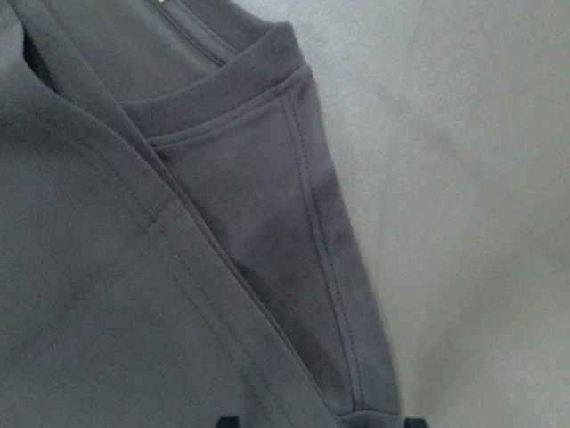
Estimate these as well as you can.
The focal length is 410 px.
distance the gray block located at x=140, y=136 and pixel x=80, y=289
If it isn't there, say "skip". skip
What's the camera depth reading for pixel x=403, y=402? 154 mm
